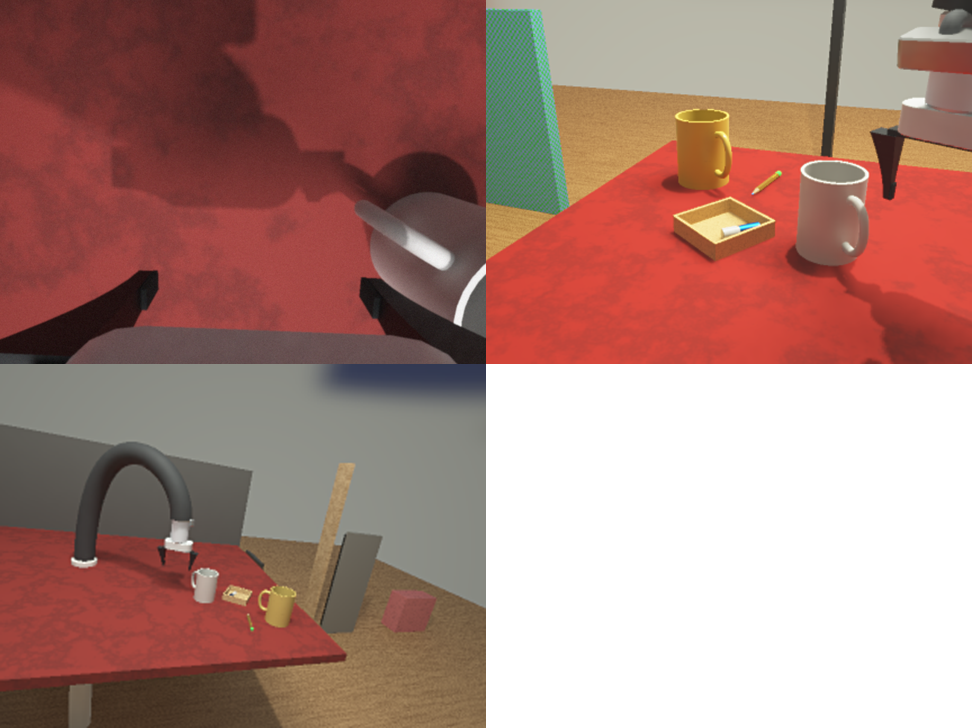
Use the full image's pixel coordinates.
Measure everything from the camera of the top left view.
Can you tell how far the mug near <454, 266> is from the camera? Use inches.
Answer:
about 6.0 inches
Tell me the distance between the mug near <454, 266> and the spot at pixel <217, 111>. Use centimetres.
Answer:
about 16.0 centimetres
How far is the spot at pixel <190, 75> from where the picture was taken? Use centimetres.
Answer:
about 22.8 centimetres
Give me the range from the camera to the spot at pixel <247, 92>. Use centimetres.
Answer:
about 22.9 centimetres
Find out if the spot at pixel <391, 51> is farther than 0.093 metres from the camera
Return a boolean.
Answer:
true
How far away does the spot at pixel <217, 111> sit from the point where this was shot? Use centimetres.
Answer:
about 23.1 centimetres
